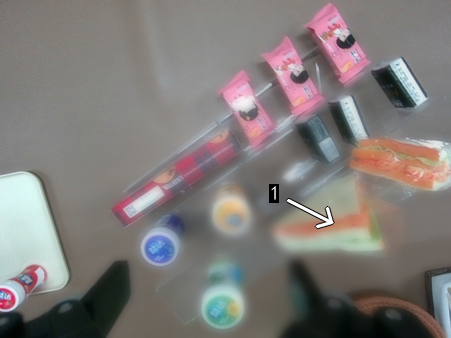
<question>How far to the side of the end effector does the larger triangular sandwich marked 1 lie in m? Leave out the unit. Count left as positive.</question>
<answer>-0.135</answer>
